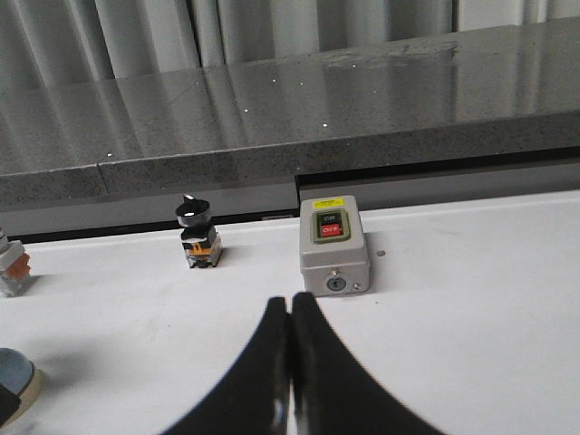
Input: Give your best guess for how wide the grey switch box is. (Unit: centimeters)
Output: Somewhere near 5.4 centimeters.
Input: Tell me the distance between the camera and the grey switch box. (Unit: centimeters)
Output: About 37.5 centimeters from the camera.
